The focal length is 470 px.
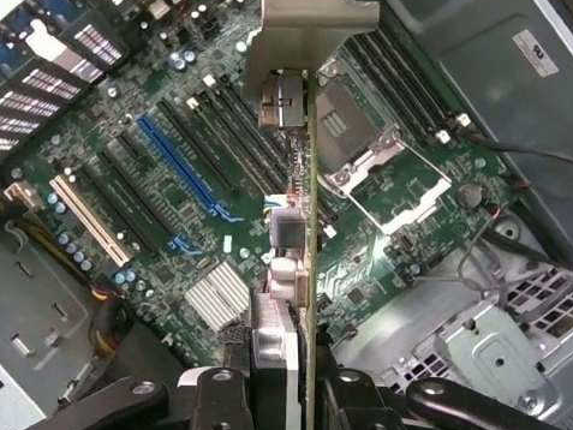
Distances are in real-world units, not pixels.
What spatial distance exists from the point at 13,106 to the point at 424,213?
282mm

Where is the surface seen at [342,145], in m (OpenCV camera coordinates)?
(0.044, -0.055, 0.380)

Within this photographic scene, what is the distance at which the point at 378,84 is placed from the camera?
14.84 inches

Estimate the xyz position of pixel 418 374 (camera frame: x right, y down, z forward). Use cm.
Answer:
(10.9, 13.2, 40.6)

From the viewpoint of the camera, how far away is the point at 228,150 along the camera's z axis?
0.367m

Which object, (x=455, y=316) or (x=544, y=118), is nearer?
(x=544, y=118)

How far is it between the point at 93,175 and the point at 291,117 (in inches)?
11.02

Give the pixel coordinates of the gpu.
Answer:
(305, 220)

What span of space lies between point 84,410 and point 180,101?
0.302 m

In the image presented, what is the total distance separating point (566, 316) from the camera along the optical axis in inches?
13.97

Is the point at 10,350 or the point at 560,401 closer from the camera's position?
the point at 10,350

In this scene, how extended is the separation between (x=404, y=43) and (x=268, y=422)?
0.333m

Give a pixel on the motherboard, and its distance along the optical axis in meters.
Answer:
(166, 99), 0.361 meters

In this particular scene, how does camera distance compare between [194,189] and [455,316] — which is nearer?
[194,189]

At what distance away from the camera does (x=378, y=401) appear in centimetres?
10.5

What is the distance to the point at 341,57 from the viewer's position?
0.374 meters

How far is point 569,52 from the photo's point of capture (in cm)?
25.7

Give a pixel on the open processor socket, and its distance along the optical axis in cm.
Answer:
(374,161), 37.5 cm

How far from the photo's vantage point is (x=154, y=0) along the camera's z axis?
34.0 cm

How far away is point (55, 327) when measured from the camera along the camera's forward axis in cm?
30.0
